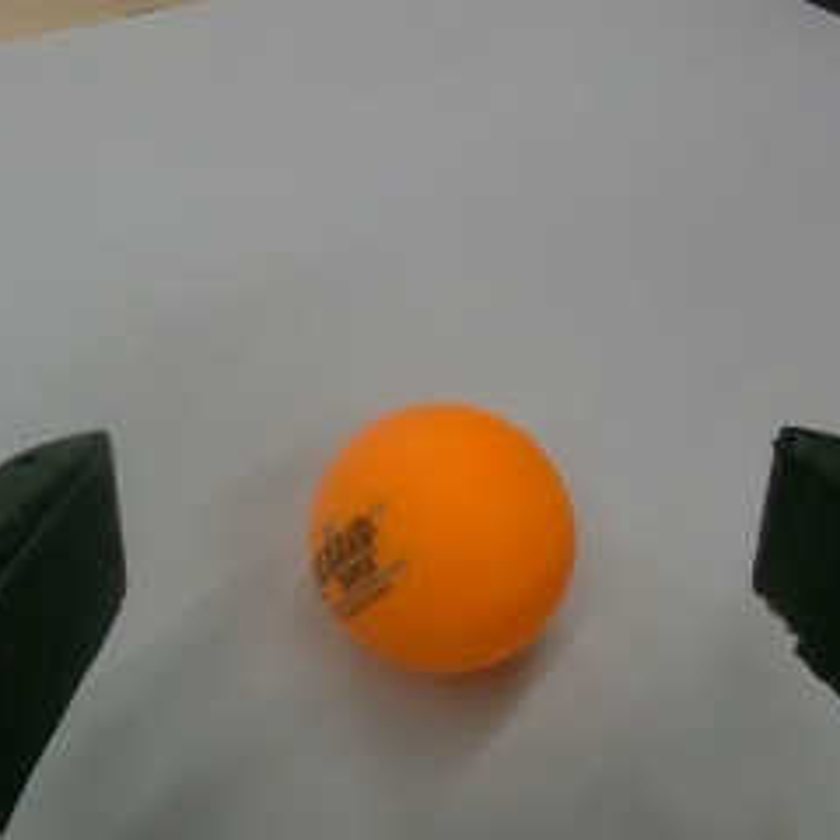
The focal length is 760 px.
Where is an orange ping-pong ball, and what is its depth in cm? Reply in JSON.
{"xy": [439, 537], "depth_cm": 9.8}
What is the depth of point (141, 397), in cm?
15.0
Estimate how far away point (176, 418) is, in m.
0.148
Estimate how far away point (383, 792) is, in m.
0.110
